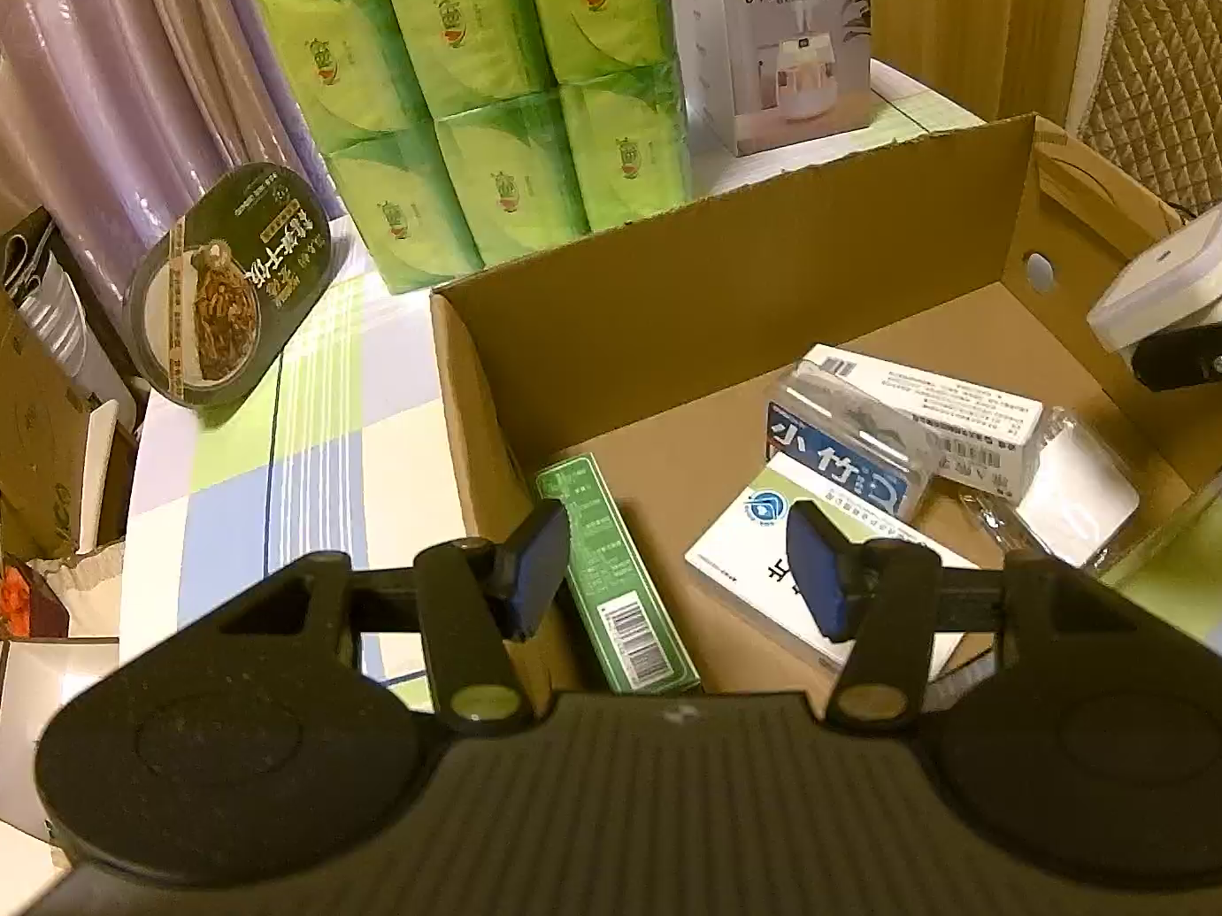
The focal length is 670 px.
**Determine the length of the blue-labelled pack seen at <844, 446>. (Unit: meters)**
0.081

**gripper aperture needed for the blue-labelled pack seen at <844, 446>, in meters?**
0.041

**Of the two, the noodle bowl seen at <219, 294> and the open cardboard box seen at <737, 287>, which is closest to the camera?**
open cardboard box

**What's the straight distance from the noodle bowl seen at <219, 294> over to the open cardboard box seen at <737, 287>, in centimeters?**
35.7

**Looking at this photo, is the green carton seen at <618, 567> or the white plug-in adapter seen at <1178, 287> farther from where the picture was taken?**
green carton

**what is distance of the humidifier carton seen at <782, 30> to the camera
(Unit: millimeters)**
472

